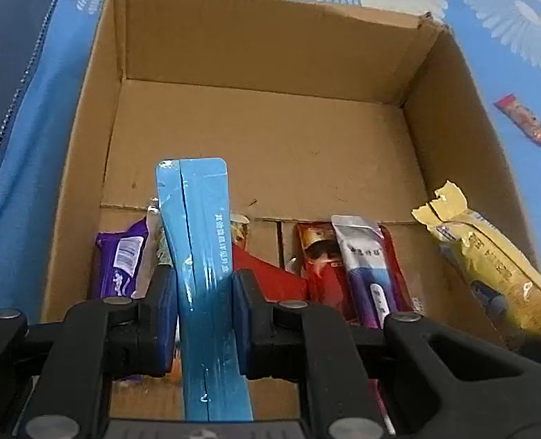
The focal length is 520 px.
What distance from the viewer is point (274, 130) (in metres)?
0.433

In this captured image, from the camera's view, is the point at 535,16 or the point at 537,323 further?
the point at 535,16

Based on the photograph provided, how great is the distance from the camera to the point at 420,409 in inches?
3.08

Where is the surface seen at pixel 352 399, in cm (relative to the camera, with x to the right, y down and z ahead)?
(1.2, 2.7, 7.2)

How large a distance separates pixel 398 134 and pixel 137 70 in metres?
0.240

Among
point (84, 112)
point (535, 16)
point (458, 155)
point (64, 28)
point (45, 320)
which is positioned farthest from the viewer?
point (535, 16)

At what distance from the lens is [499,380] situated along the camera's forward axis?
7.4 centimetres

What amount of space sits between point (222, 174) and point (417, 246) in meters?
0.273

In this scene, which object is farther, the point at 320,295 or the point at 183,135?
the point at 183,135

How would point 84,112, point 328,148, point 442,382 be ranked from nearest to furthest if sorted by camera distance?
point 442,382
point 84,112
point 328,148

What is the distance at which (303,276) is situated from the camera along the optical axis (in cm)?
36.8

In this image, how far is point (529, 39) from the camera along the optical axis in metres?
0.613

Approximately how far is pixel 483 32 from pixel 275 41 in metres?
0.349

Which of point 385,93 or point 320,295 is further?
point 385,93

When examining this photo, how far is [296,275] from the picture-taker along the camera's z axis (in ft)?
1.218

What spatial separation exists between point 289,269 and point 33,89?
0.291m

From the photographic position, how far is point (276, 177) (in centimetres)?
41.0

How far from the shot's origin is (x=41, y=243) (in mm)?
365

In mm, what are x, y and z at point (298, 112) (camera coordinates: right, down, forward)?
(26, -94, 449)

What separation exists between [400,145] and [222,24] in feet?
0.618

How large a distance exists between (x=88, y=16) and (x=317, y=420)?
1.753 feet

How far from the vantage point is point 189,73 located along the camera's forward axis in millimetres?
428

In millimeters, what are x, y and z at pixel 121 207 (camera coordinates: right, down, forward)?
(-108, -8, 366)
